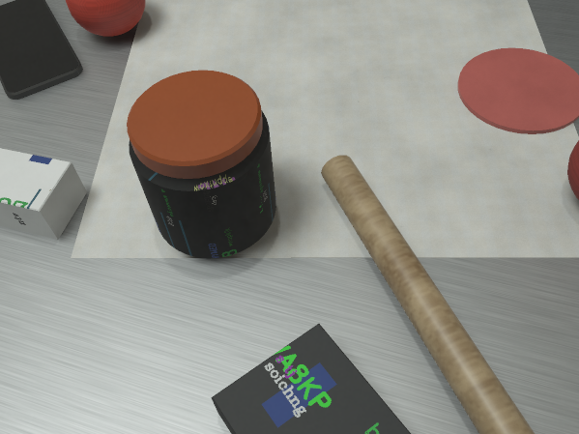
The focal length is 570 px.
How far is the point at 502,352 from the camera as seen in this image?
0.353 metres

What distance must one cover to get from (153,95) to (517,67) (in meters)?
0.318

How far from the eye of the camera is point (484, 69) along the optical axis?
49.7 centimetres

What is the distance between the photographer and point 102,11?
510 millimetres

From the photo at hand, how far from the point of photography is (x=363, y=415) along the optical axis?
0.306 meters

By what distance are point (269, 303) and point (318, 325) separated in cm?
5.1

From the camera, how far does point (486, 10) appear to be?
1.812 feet

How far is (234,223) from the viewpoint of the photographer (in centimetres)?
36.8

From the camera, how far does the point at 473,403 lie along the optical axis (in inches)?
12.39

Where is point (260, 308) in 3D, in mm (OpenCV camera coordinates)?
(-19, 60, 376)

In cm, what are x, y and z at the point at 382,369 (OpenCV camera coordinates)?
(5.6, 9.2, 34.9)

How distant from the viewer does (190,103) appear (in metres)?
0.348

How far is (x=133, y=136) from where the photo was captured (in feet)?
1.094

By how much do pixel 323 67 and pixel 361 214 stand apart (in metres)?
0.184

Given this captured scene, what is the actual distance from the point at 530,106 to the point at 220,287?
28.8 centimetres

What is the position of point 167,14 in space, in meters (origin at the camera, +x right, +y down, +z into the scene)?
(-0.123, -0.203, 0.573)
